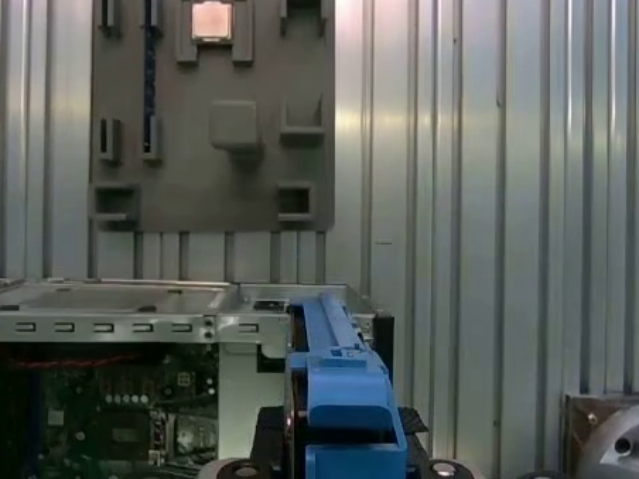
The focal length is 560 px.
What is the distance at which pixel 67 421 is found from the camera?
0.47 m

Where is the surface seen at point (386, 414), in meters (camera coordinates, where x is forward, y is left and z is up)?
(0.122, -0.014, -0.037)

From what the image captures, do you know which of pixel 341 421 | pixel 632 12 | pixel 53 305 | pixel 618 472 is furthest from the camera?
pixel 632 12

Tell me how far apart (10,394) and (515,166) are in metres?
0.46

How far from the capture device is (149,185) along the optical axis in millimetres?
476

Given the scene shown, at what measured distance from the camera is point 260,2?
1.557 ft

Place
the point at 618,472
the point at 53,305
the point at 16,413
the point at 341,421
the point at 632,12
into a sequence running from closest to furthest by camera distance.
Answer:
the point at 341,421 → the point at 53,305 → the point at 16,413 → the point at 618,472 → the point at 632,12

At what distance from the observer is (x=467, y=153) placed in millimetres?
498

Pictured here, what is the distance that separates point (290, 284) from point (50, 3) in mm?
325

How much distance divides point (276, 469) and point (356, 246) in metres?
0.38

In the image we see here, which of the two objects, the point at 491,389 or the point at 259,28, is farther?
the point at 491,389

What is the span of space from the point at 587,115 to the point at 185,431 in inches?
17.66

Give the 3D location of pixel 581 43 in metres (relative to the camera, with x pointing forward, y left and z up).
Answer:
(0.502, -0.235, 0.177)

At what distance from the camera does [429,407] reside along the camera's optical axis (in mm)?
504

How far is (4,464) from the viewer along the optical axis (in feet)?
1.37

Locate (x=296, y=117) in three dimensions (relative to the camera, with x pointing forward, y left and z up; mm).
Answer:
(477, 20, 104)

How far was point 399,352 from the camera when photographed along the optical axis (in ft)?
1.64

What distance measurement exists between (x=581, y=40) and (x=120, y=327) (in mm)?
457

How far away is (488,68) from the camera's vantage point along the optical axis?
0.50 metres

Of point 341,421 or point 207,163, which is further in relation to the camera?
point 207,163

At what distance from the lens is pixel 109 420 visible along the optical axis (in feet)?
1.54

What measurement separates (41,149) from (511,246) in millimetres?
421

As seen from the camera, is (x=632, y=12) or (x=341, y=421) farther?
(x=632, y=12)
